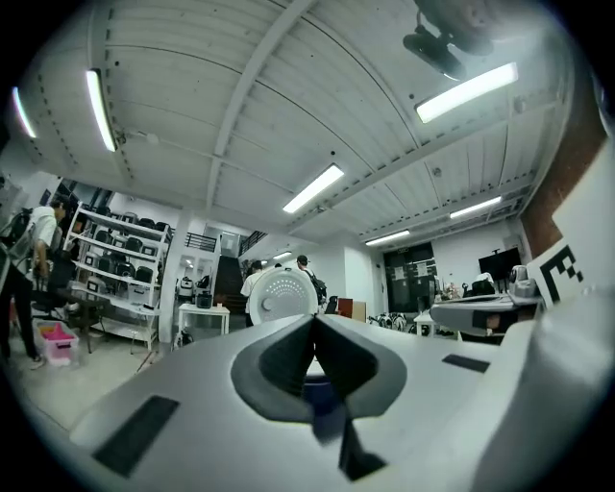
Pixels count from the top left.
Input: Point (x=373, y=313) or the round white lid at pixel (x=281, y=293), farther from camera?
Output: point (x=373, y=313)
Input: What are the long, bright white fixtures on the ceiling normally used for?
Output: They are used to light up the room.
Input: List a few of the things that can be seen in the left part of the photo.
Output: Shelves, a pink bin, a person
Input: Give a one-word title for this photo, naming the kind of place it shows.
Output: Workshop
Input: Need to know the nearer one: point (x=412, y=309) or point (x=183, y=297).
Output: point (x=412, y=309)
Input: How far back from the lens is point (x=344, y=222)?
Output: 368 cm
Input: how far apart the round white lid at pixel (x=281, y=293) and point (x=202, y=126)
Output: 220 cm
